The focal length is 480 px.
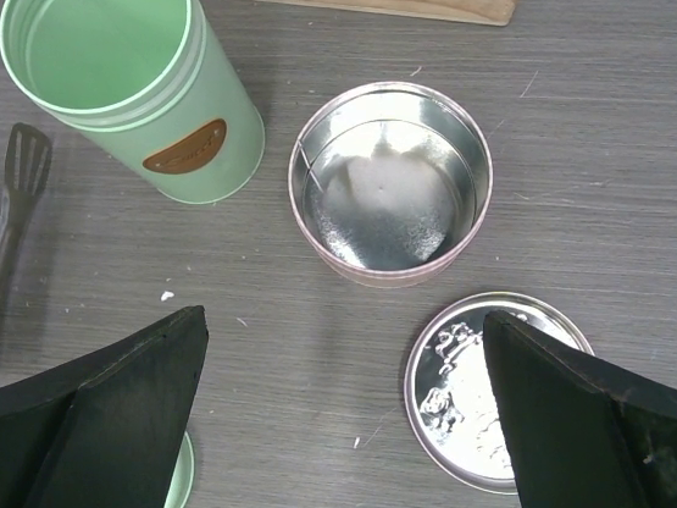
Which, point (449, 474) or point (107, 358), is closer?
point (107, 358)

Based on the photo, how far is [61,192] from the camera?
0.407 m

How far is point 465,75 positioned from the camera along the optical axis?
1.295 feet

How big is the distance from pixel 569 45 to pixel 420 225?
199mm

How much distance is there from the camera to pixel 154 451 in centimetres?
11.1

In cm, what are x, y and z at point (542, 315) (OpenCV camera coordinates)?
(15.1, 4.6, 35.0)

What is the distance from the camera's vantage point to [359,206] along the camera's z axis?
0.378 meters

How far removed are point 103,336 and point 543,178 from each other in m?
0.369

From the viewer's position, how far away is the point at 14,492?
6.5 cm

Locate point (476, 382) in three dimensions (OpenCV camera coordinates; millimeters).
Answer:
(101, 94, 346)

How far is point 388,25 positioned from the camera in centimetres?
41.0

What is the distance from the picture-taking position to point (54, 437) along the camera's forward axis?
2.91 inches

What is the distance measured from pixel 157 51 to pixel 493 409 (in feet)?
1.173

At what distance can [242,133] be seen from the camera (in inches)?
13.55

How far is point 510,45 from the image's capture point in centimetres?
39.6

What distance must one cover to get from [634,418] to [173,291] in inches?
14.07

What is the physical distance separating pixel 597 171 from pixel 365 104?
0.190 meters

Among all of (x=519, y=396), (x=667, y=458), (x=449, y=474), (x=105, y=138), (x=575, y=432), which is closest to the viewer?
(x=667, y=458)

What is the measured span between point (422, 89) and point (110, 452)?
0.298 metres

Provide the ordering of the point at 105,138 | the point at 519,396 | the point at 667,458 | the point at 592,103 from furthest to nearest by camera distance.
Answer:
the point at 592,103 → the point at 105,138 → the point at 519,396 → the point at 667,458

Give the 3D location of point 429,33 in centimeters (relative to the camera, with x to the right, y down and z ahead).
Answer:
(7.8, -18.6, 40.5)

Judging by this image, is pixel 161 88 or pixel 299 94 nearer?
pixel 161 88

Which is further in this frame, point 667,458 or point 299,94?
point 299,94
